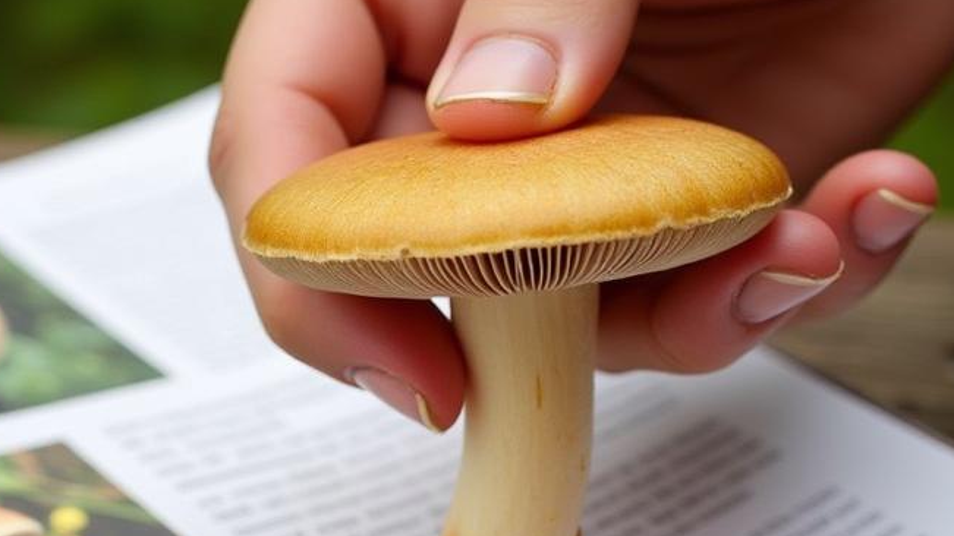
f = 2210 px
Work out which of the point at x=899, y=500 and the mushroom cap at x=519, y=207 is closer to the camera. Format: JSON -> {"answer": "mushroom cap at x=519, y=207"}
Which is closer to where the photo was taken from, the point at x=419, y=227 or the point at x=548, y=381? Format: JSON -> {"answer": "point at x=419, y=227"}
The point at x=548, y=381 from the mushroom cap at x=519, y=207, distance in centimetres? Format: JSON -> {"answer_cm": 4}
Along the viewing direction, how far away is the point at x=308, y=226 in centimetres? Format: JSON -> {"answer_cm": 26}
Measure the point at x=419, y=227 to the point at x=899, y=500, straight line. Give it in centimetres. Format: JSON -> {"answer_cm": 12}
